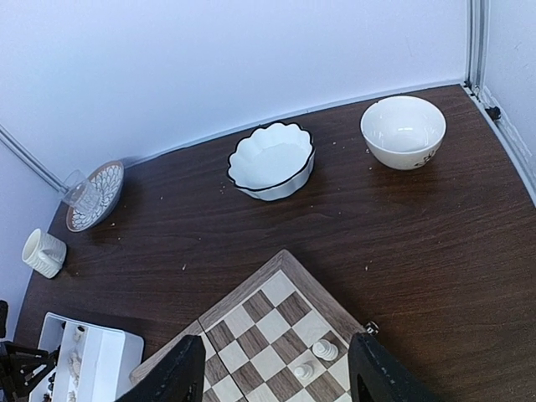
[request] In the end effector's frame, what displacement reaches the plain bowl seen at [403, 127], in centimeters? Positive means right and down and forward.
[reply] 19.1, -3.1, 32.9
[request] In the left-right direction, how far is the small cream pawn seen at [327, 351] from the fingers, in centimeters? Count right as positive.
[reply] 5.2
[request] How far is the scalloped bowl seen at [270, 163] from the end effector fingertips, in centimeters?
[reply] 38.8
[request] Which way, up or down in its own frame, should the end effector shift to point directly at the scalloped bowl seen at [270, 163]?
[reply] down
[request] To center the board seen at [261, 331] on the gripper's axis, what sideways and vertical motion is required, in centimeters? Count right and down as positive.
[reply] -1.4, 16.4
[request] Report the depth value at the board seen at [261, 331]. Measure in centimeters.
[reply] 29.2
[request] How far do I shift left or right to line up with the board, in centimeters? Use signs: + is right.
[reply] -1.4
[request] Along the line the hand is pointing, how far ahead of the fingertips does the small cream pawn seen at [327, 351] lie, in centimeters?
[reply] 10.5
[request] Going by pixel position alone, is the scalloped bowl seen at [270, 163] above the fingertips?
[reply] yes
